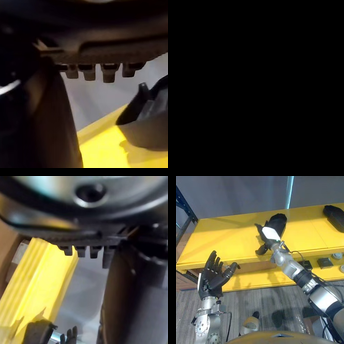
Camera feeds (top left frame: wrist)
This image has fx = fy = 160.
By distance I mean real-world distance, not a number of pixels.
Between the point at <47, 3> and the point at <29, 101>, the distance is 3 centimetres.
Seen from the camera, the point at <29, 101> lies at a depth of 6 centimetres.
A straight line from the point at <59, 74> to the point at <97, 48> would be 2 centimetres long.
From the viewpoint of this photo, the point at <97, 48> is 6 centimetres away.
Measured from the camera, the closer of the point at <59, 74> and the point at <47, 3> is the point at <47, 3>.
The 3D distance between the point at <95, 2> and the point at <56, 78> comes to 3 centimetres.
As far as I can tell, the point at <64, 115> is 7 centimetres from the camera.
